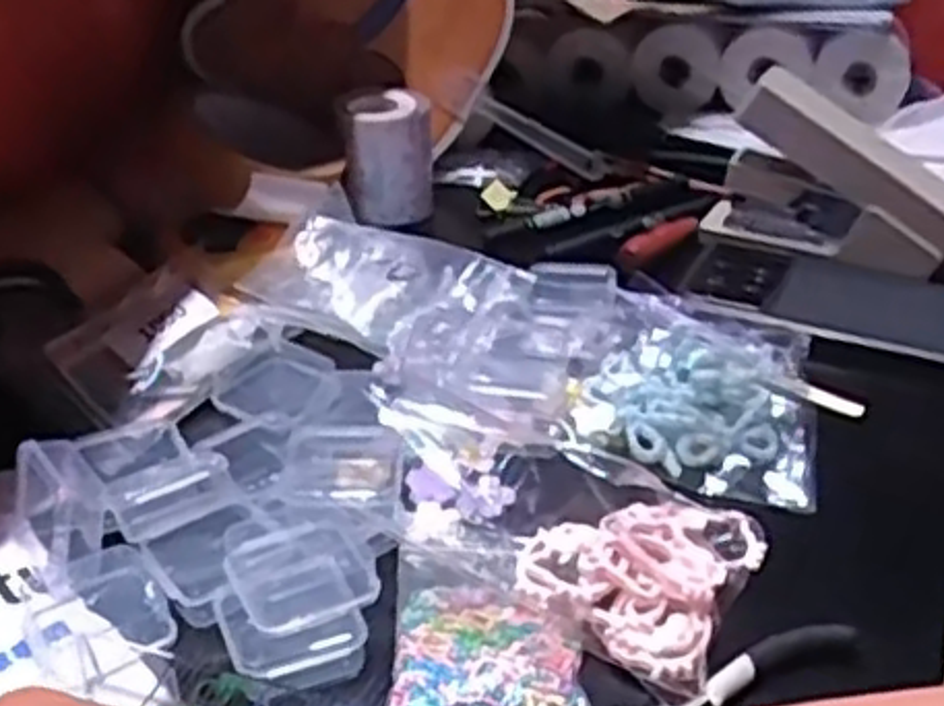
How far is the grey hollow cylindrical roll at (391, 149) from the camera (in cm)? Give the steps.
Edges: (383, 90), (396, 227)
Actual span ~ 8.0 cm
Apparent span = sqrt((396 - 383)**2 + (227 - 90)**2) = 138 px
Focal length ~ 1210 px
Distance from the camera = focal length * actual span / apparent span = 1210 * 8.0 / 138 = 70.1 cm
